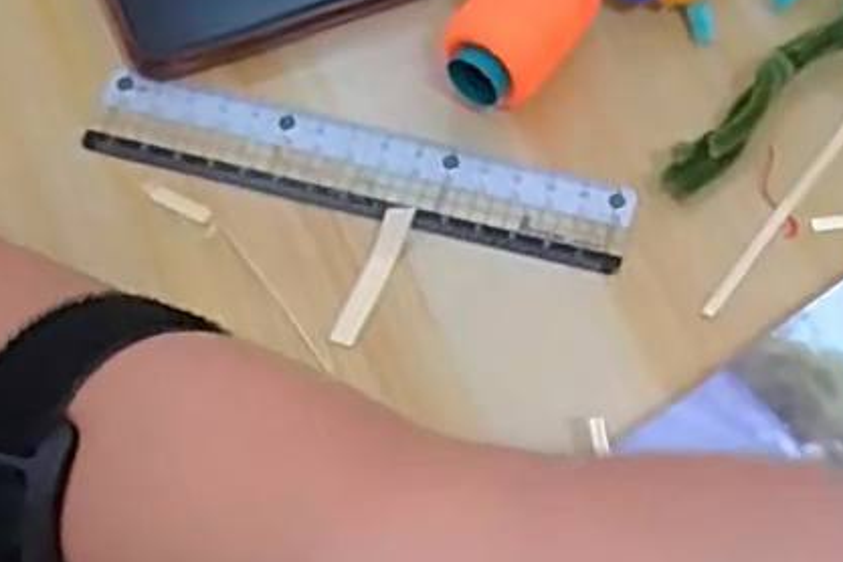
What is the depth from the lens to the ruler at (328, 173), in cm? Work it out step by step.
Opposite edges: (101, 109), (626, 233)
Real size parallel to the image plane ≈ 15.7 cm
Apparent size = √((626 − 101)² + (233 − 109)²) = 539 px
Focal length ≈ 1190 px
Distance from the camera = focal length × real size / apparent size = 1190 × 15.7 / 539 = 34.7 cm
